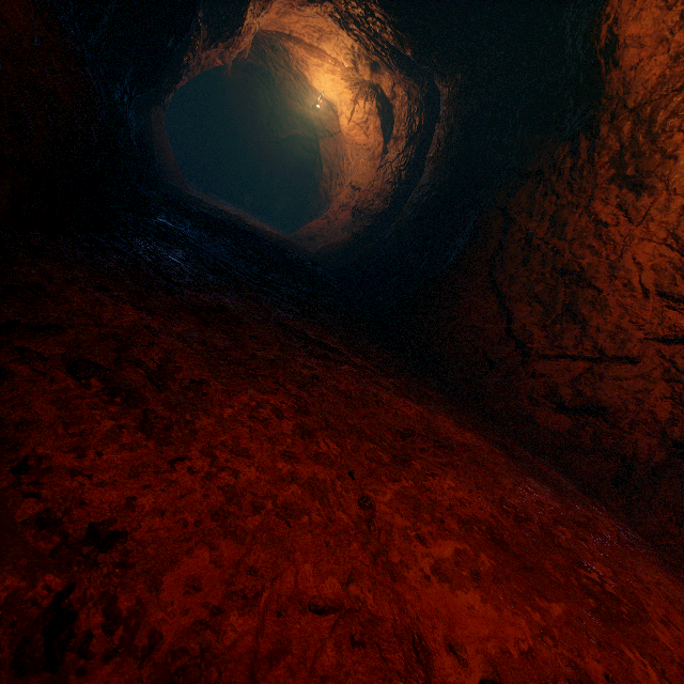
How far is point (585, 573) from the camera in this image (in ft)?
5.29

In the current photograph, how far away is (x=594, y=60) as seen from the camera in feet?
12.1

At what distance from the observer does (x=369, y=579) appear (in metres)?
1.11

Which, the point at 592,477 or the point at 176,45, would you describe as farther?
the point at 176,45

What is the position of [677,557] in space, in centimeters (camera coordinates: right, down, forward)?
(236, 152, 241)

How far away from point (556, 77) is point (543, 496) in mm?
5435

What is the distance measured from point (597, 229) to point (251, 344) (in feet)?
13.2

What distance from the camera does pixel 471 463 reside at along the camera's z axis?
7.22ft

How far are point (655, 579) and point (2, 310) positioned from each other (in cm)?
335

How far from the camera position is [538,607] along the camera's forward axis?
1.29m

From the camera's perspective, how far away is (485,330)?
14.0 feet

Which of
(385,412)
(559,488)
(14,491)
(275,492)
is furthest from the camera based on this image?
(559,488)

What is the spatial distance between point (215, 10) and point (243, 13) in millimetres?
486

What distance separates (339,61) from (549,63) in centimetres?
666

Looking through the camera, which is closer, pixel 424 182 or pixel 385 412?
pixel 385 412

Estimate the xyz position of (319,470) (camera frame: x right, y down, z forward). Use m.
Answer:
(-0.10, 0.55, 1.46)

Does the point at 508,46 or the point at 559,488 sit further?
the point at 508,46

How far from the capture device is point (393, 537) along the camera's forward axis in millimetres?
1317

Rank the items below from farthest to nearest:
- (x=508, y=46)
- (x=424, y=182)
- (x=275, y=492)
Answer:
(x=424, y=182), (x=508, y=46), (x=275, y=492)

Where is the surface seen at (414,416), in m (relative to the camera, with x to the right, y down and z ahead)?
(0.54, 0.55, 2.55)

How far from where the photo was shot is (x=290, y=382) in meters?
2.04

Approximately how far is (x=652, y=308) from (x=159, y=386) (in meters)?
4.35

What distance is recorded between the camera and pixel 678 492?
269cm
